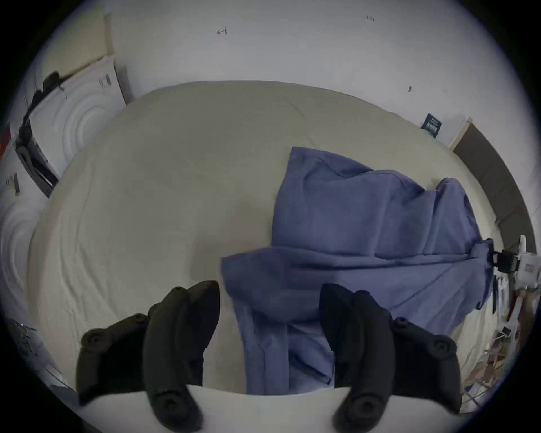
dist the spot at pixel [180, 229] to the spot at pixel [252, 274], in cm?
About 8.8 centimetres
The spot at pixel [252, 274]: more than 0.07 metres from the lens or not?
Yes
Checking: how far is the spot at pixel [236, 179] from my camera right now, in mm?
About 185 millimetres
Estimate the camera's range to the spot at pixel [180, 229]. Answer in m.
About 0.148 metres
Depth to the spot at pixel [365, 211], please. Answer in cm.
About 17.0 centimetres
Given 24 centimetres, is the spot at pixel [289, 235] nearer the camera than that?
Yes
